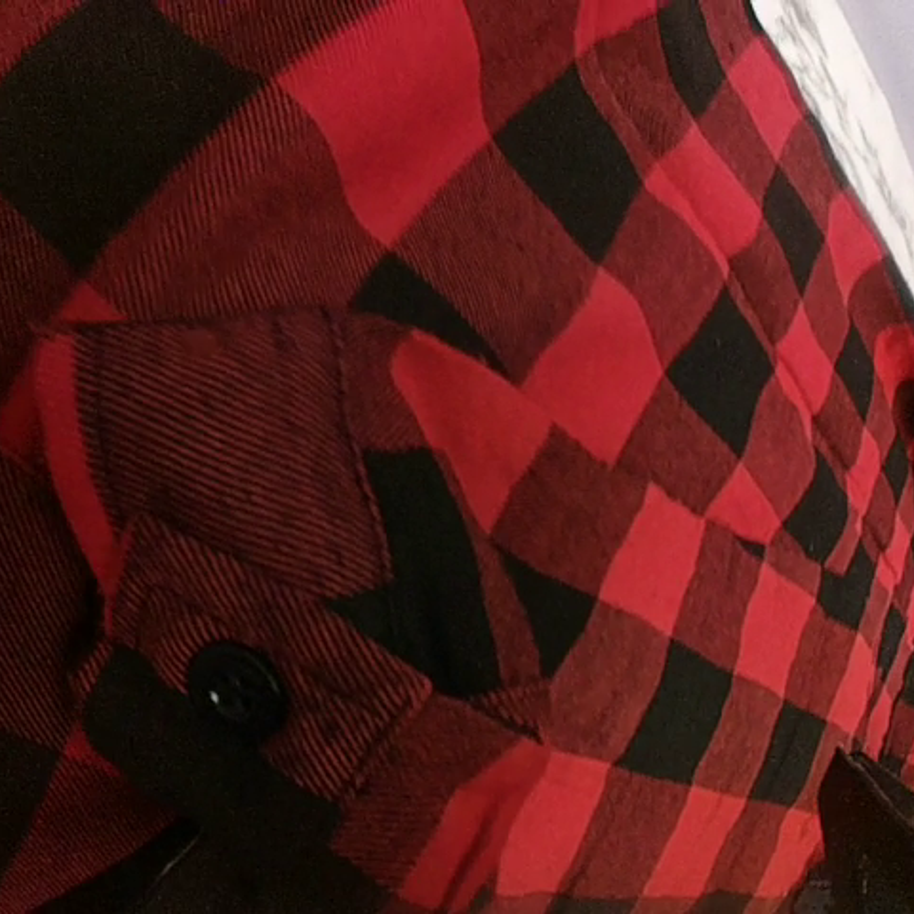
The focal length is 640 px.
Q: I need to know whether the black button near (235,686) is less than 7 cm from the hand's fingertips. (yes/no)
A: Yes.
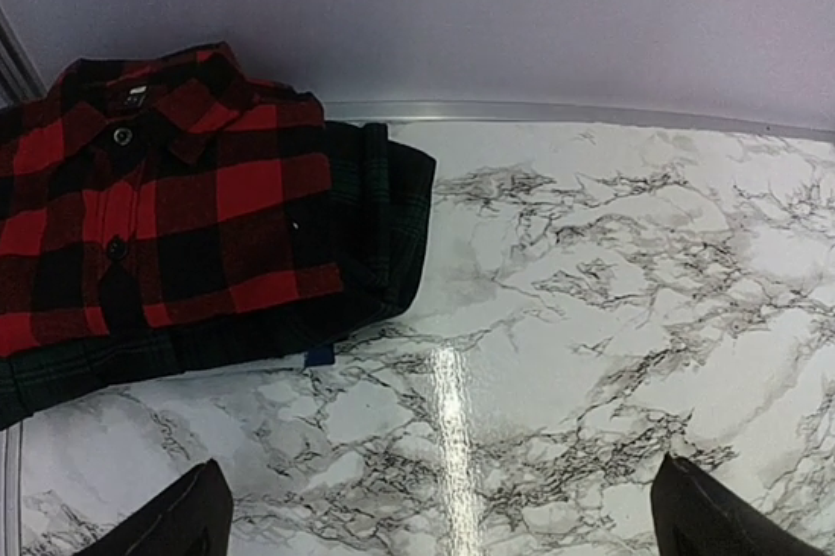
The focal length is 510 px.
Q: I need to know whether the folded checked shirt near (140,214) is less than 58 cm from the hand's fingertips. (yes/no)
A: Yes.
